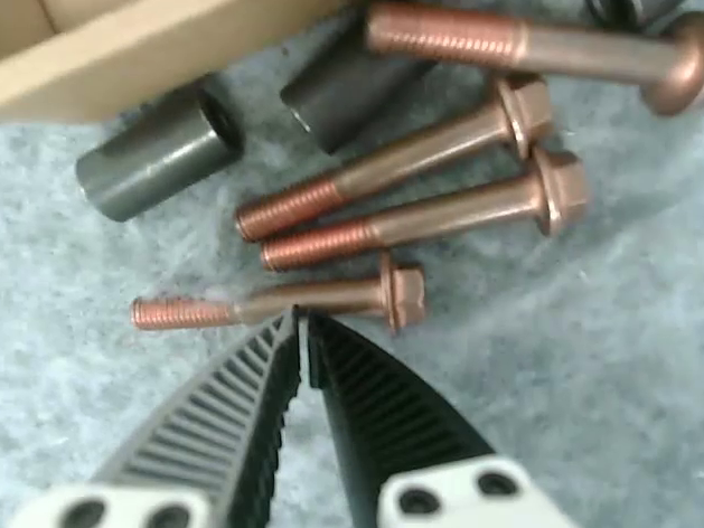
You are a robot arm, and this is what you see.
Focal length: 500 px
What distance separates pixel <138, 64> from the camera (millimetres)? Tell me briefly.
About 102 mm.
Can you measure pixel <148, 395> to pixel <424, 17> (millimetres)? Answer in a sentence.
It comes to 124 mm.
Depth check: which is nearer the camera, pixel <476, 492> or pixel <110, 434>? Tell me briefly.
Closer: pixel <476, 492>
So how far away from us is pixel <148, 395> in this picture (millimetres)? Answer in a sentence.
That's 147 mm.
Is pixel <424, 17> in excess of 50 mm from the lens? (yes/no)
yes
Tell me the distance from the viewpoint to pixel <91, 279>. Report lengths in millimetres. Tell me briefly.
Somewhere near 144 mm.
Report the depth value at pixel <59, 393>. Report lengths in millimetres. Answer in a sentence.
Its depth is about 151 mm.
